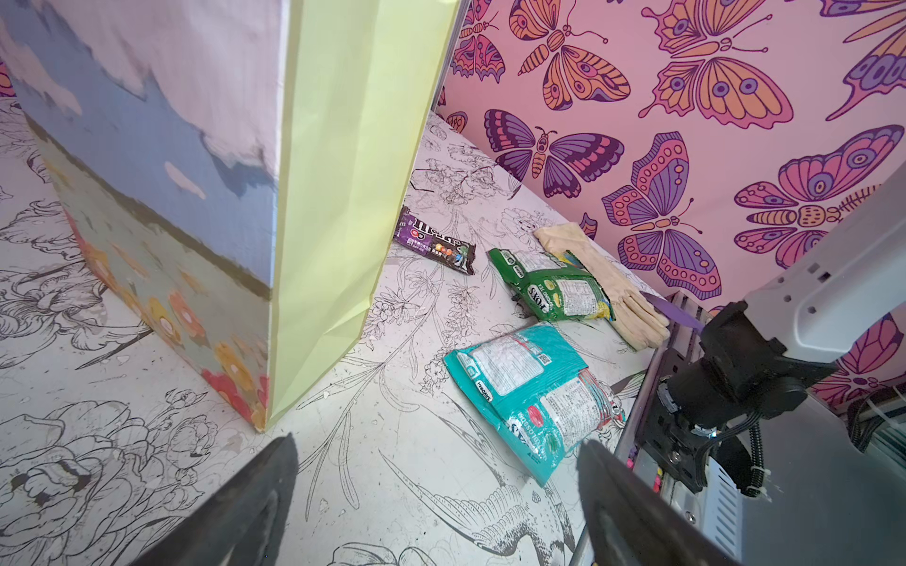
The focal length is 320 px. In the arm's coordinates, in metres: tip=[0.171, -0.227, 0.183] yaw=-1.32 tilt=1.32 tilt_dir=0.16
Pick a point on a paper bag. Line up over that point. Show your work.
Paper bag: pixel (338, 170)
Spot straight below the gripper: (346, 562)
Error right in the picture ≈ -0.054 m
Error up in the picture ≈ 0.094 m
Picture right, in the arm's axes = (cos(yaw), sin(yaw)) = (cos(-1.32), sin(-1.32)) = (0.248, -0.969)
Picture up, in the arm's axes = (-sin(yaw), cos(yaw)) = (0.969, 0.248)
Move = error right · picture right + error up · picture up = -0.054 · (0.248, -0.969) + 0.094 · (0.969, 0.248) = (0.078, 0.076) m
Target = tip + move = (0.171, -0.227) + (0.078, 0.076) = (0.249, -0.151) m
Distance to move = √(0.078² + 0.076²) = 0.109 m
Lined up before moving (within 0.02 m)? 0.109 ≥ 0.02, so no
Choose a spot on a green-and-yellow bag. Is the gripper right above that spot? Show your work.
Green-and-yellow bag: pixel (553, 288)
Spot straight below the gripper: (346, 562)
Error right in the picture ≈ 0.206 m
Error up in the picture ≈ 0.265 m
Picture right, in the arm's axes = (cos(yaw), sin(yaw)) = (cos(-1.32), sin(-1.32)) = (0.248, -0.969)
Picture up, in the arm's axes = (-sin(yaw), cos(yaw)) = (0.969, 0.248)
Move = error right · picture right + error up · picture up = 0.206 · (0.248, -0.969) + 0.265 · (0.969, 0.248) = (0.308, -0.134) m
Target = tip + move = (0.171, -0.227) + (0.308, -0.134) = (0.479, -0.361) m
Distance to move = √(0.308² + (-0.134)²) = 0.336 m
Lined up (within 0.02 m)? 0.336 ≥ 0.02, so no
